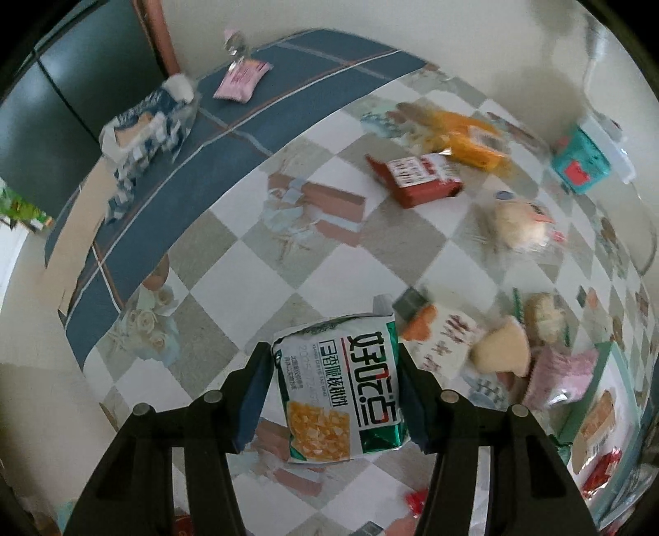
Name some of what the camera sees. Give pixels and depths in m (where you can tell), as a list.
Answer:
- orange packet [470,139]: 0.194 m
- pink sachet [243,78]: 0.234 m
- red packet [416,177]: 0.193 m
- clear-wrapped bun [516,224]
- blue-patterned pack [144,128]: 0.212 m
- white-and-green corn snack packet [339,385]: 0.096 m

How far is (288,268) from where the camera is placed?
0.647 ft

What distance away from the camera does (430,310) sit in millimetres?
169

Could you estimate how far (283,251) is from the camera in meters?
0.20

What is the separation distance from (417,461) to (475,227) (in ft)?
0.70

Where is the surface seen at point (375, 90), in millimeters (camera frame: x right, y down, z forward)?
(62, -260, 264)

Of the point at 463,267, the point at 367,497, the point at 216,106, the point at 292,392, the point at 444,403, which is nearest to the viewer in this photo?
the point at 444,403

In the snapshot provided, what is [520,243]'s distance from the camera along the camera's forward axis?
169 millimetres

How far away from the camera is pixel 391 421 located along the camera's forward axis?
9.2 cm

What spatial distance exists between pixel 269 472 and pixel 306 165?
0.27 metres

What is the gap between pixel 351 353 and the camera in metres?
0.10

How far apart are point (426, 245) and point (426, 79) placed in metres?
0.30

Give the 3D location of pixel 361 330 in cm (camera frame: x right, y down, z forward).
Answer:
(1.3, 1.9, 10.0)

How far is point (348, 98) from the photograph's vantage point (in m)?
0.26

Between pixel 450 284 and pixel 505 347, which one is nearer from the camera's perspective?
pixel 505 347

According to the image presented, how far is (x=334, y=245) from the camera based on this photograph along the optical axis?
7.98 inches

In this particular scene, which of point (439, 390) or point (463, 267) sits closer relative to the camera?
point (439, 390)

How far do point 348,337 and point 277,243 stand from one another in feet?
0.41
